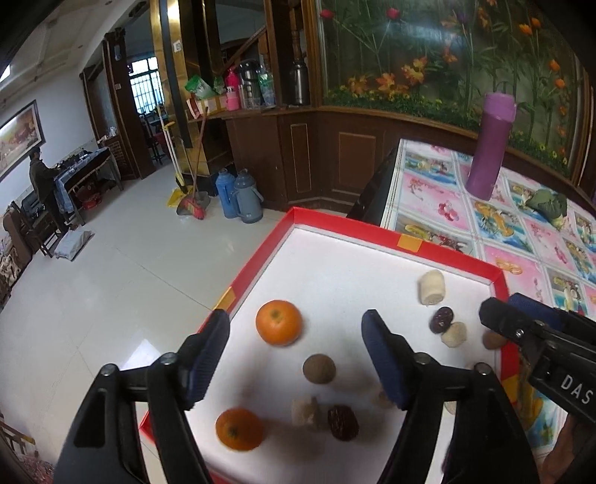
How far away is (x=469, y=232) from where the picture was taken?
276 mm

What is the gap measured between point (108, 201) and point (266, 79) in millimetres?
2821

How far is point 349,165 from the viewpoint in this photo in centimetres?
136.4

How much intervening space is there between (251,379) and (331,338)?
0.07m

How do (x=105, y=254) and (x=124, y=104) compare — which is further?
(x=124, y=104)

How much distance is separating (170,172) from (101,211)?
3.741ft

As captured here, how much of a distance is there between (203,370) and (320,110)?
1421 millimetres

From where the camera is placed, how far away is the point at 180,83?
4.306ft

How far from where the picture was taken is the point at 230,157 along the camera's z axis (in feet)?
6.43

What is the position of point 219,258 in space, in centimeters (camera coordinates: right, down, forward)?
(-48.5, 4.5, 141.4)

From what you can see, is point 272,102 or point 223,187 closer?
point 272,102

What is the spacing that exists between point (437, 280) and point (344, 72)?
139.4cm

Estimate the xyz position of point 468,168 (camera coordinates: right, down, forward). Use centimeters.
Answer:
(42.2, -20.5, 41.7)

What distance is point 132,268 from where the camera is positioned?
1.41 m

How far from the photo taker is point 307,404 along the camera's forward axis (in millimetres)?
124

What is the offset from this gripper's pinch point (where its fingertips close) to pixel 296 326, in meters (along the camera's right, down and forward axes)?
(0.001, 0.020, 0.032)

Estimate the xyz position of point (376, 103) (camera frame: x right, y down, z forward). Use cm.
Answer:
(46.1, -84.8, 105.3)

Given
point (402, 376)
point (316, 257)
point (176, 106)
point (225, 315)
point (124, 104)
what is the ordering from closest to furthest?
point (402, 376) → point (225, 315) → point (316, 257) → point (176, 106) → point (124, 104)

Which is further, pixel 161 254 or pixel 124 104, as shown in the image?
pixel 124 104

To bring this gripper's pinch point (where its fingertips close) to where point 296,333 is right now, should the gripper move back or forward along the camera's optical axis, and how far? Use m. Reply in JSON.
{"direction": "forward", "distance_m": 0.033}

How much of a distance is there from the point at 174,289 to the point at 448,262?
55.07 inches

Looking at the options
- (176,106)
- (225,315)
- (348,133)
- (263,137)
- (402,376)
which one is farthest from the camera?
(176,106)

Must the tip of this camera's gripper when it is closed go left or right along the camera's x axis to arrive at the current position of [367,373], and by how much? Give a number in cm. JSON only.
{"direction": "right", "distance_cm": 5.5}

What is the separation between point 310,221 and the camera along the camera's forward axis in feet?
0.86

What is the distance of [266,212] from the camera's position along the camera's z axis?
1.73 metres

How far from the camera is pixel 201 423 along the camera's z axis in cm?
12.5

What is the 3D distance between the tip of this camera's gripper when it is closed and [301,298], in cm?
7.5
